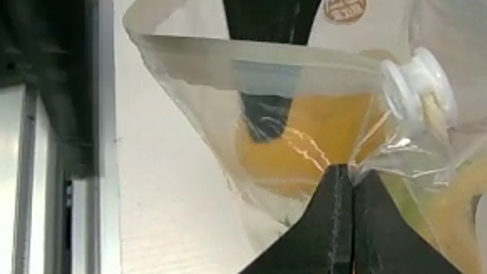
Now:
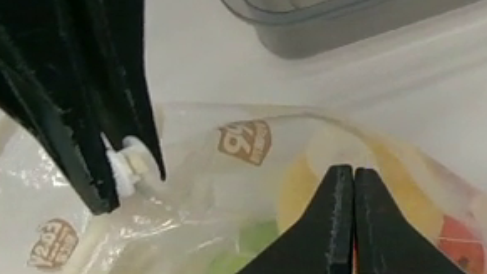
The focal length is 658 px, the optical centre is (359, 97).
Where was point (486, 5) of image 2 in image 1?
out of view
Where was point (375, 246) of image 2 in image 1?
on the gripper
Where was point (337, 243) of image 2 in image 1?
on the gripper
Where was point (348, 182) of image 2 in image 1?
on the gripper
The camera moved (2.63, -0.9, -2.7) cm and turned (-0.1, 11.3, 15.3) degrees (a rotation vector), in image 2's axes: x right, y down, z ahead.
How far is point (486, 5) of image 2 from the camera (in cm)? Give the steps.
In image 1: out of view, so can't triangulate
Estimated depth ≈ 52.1 cm
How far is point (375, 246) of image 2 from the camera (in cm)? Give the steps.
In image 1: it moves with the camera, so can't triangulate
Estimated depth ≈ 9.7 cm
